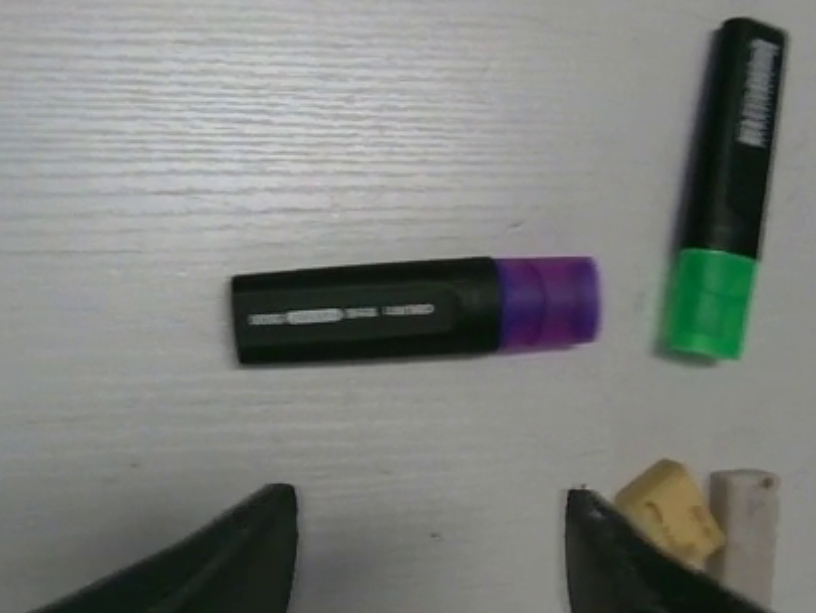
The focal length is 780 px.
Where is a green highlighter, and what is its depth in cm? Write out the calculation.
Position in the image: (717, 261)
Edges: (699, 354), (759, 23)
Span in pixels = √((759 - 699)² + (354 - 23)²) = 336 px
True span ≈ 10.3 cm
Depth = focal length × true span / span in pixels = 780 × 10.3 / 336 = 23.9 cm
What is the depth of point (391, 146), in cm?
22.0
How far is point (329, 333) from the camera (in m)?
0.208
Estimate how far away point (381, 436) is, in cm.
23.0
